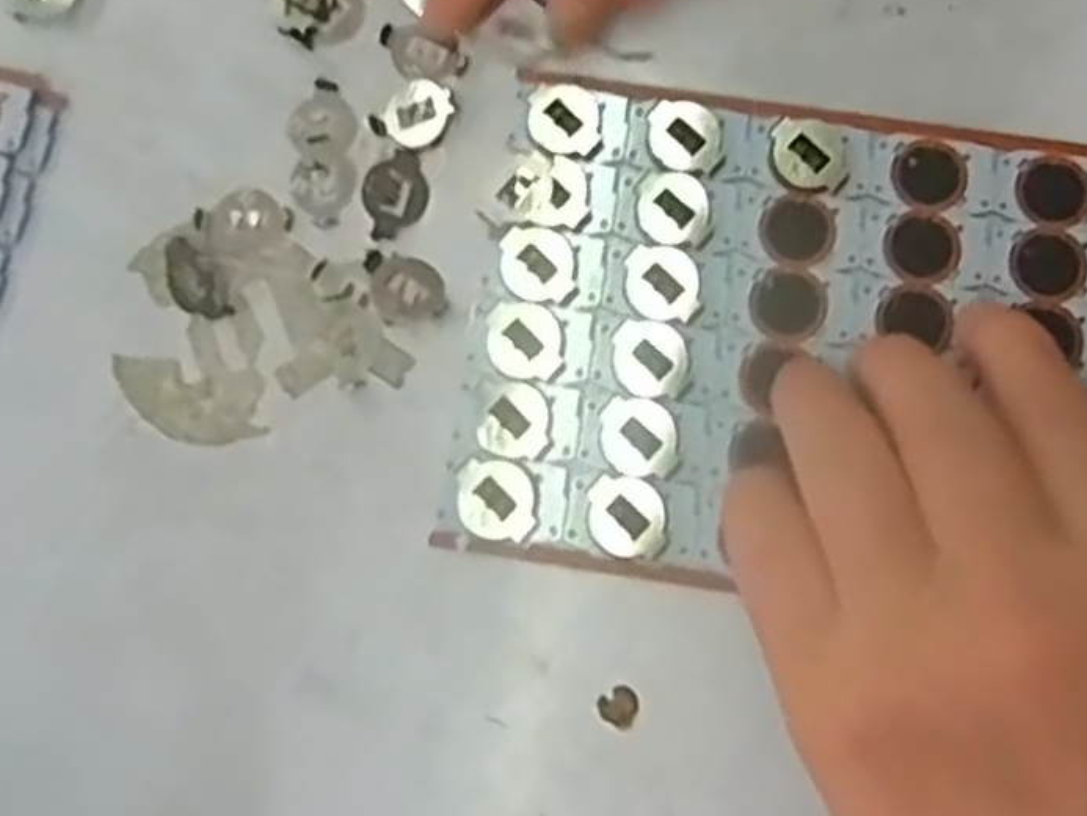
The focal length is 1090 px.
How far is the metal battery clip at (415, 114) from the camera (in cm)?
27.0
